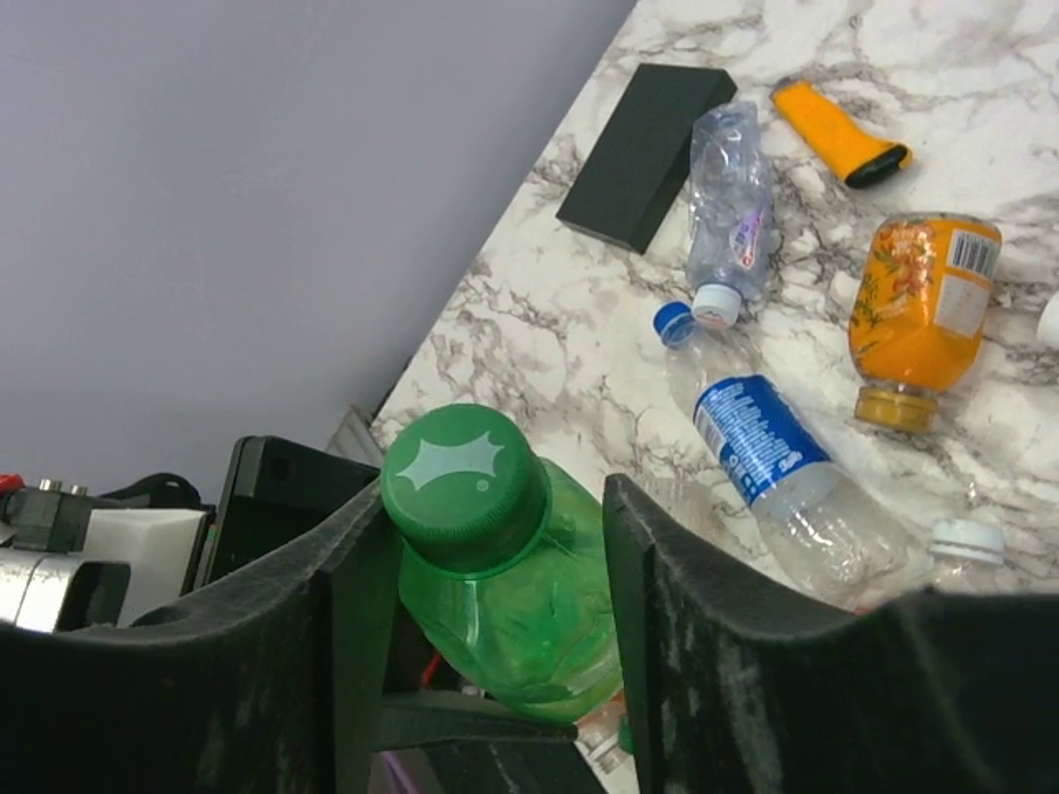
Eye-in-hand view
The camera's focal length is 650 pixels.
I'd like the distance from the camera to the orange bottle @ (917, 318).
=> Estimated at 33.8 cm.
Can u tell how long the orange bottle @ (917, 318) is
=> Maybe 11.5 cm.
